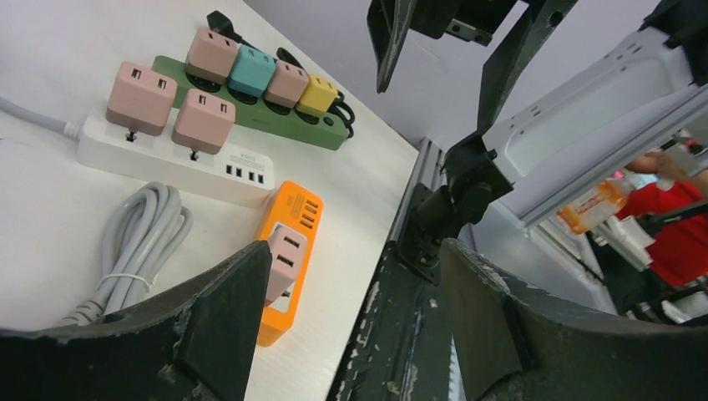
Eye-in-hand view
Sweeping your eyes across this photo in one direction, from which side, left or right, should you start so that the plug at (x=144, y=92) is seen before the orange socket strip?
Left

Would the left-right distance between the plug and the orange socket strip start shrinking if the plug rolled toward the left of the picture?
No

